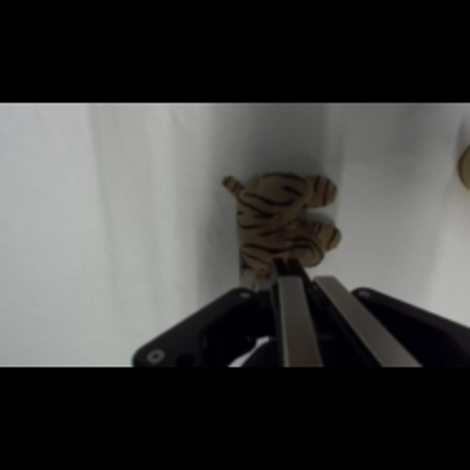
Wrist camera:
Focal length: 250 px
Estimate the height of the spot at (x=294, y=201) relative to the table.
55mm

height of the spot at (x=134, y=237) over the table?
0mm

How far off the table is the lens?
256mm

